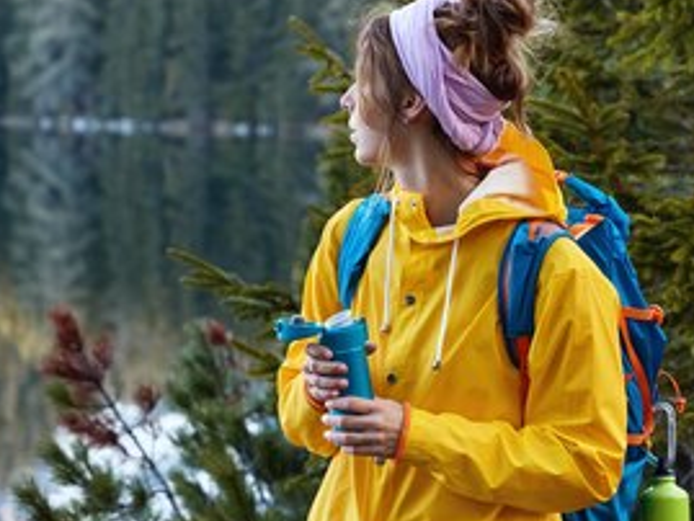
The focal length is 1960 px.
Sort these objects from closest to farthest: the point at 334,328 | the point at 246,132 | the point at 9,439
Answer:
the point at 334,328 → the point at 9,439 → the point at 246,132

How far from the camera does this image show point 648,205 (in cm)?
429

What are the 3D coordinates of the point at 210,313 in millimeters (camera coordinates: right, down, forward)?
(-1440, 557, 20622)

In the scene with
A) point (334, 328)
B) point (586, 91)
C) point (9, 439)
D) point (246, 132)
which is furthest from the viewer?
point (246, 132)

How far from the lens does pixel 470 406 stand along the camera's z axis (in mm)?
2748

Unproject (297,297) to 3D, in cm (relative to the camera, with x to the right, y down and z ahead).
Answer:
(-13, 10, 521)

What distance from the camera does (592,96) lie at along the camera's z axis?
4.93 metres

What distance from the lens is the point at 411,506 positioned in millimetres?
2744

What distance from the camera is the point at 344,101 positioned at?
10.8ft

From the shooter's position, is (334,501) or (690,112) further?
(690,112)

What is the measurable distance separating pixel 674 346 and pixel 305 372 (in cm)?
212

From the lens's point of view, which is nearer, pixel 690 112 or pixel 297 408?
pixel 297 408

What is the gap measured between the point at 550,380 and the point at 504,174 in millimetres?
299

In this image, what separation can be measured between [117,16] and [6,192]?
115ft

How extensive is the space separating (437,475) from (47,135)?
245 ft

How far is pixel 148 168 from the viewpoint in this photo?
51.3 m

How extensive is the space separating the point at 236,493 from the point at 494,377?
262 cm

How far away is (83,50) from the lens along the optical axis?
79.4m

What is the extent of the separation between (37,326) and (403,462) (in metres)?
18.7

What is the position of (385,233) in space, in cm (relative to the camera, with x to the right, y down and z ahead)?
(6, -4, 286)

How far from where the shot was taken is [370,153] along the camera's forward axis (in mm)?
2840

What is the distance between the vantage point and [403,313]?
279cm
